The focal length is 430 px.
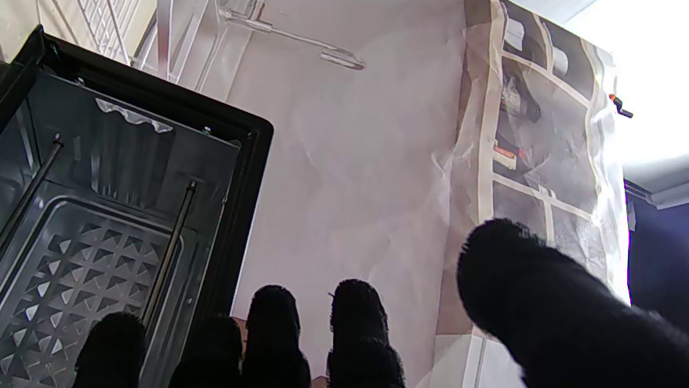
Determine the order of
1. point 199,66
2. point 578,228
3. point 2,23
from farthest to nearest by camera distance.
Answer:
1. point 578,228
2. point 199,66
3. point 2,23

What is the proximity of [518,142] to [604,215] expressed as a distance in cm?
23.6

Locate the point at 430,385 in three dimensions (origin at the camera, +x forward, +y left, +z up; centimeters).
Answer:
(70.8, -13.2, -30.3)

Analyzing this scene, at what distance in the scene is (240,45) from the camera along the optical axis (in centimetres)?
76.5

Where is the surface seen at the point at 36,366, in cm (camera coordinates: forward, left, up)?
(31.2, 24.5, -13.9)

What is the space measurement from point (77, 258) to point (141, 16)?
33.0cm

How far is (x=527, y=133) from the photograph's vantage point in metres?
0.944

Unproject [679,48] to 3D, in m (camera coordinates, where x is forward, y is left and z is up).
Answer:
(1.274, -0.895, 0.395)

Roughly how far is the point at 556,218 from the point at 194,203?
0.774 m

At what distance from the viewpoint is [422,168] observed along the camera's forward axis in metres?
0.826

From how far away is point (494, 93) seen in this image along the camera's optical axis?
945mm

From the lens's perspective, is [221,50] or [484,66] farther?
[484,66]

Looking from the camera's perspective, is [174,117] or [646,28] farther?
[646,28]

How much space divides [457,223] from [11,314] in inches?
27.09

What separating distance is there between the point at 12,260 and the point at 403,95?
0.716 metres

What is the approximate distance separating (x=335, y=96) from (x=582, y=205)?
1.827ft

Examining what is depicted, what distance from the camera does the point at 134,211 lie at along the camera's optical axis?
37.9 cm

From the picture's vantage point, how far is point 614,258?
94.2 centimetres

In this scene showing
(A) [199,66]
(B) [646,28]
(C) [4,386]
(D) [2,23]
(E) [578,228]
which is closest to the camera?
(D) [2,23]

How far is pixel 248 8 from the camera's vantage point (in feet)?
2.615

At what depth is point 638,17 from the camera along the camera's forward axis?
1.193 metres

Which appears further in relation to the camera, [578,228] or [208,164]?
[578,228]

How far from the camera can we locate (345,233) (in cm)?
71.4
